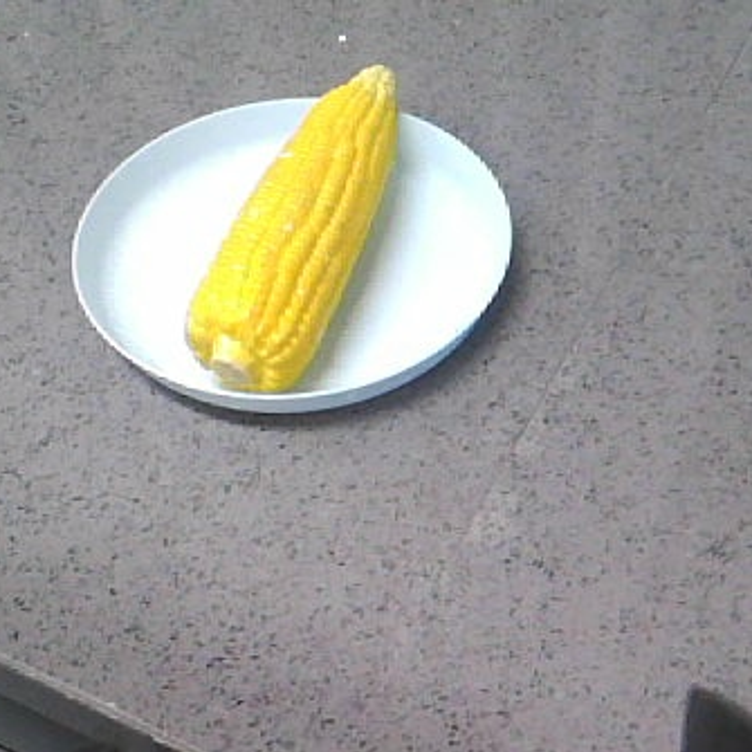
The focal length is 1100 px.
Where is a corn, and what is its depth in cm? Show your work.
Location: (270, 292)
Opposite edges: (250, 199), (359, 253)
Apparent span = sqrt((359 - 250)**2 + (253 - 199)**2) = 122 px
Real span ~ 4.7 cm
Depth = focal length * real span / apparent span = 1100 * 4.7 / 122 = 42.4 cm
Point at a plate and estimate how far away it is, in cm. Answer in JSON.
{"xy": [160, 214], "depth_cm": 49.3}
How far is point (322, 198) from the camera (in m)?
0.435
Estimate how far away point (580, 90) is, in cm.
54.6
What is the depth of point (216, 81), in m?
0.560
